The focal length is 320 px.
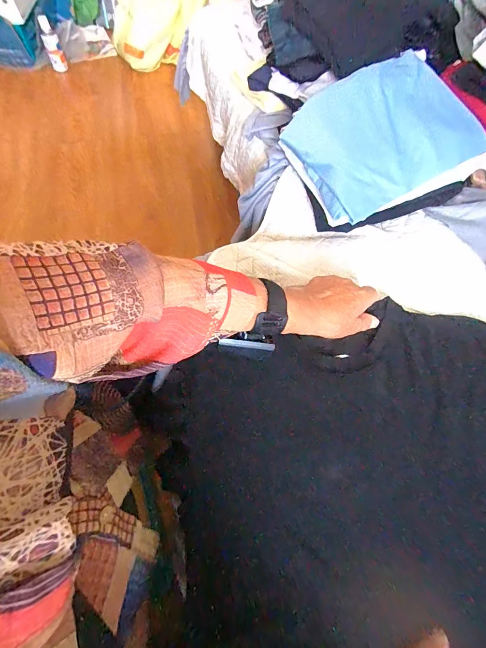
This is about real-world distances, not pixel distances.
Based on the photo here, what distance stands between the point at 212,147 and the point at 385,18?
2.349 feet

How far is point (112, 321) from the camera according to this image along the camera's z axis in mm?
220

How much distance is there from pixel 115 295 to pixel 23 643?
19.3cm

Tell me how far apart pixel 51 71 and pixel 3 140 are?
0.450 meters

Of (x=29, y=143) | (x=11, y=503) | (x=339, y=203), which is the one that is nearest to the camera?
(x=11, y=503)

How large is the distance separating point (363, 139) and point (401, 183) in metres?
0.090

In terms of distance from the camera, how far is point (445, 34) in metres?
0.549

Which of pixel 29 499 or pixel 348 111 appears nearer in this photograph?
pixel 29 499

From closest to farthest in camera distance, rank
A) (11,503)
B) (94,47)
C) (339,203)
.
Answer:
(11,503) < (339,203) < (94,47)

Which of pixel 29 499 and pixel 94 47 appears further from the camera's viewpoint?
pixel 94 47

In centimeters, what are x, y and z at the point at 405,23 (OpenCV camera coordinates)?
(27.8, -51.7, 53.1)

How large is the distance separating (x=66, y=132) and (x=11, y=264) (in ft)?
4.628

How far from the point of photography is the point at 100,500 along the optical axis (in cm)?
28.6

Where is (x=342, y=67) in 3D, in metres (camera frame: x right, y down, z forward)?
(0.179, -0.463, 0.562)

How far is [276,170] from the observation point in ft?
1.858

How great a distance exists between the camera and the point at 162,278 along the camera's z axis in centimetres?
24.3

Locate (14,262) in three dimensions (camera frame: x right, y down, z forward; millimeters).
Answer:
(-129, -35, 181)

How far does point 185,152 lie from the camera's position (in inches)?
48.26

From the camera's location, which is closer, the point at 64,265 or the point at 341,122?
the point at 64,265

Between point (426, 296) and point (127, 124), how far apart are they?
1.336m

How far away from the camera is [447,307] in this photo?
439mm

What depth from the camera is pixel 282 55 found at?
58.6 cm

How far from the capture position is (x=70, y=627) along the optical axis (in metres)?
0.215
